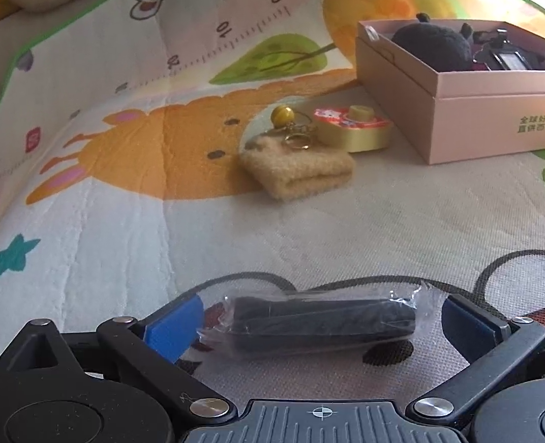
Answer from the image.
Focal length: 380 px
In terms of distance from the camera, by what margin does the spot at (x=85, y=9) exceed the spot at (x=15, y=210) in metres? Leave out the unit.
0.368
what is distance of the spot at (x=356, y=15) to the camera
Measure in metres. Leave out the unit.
0.476
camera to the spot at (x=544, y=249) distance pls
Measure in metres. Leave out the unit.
0.174
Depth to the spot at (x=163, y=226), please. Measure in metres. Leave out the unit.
0.241
